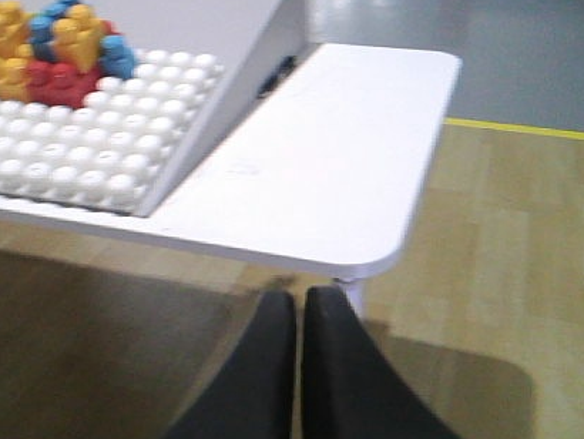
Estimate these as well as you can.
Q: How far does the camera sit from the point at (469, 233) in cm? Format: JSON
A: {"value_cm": 183}
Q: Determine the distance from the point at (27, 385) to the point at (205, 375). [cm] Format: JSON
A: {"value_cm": 34}
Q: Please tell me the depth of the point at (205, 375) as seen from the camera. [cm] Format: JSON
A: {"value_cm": 142}
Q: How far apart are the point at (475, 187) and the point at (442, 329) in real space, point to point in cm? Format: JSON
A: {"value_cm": 63}
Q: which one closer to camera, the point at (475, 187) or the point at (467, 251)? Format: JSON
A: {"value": "point at (467, 251)"}
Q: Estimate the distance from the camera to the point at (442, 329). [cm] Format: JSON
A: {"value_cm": 153}
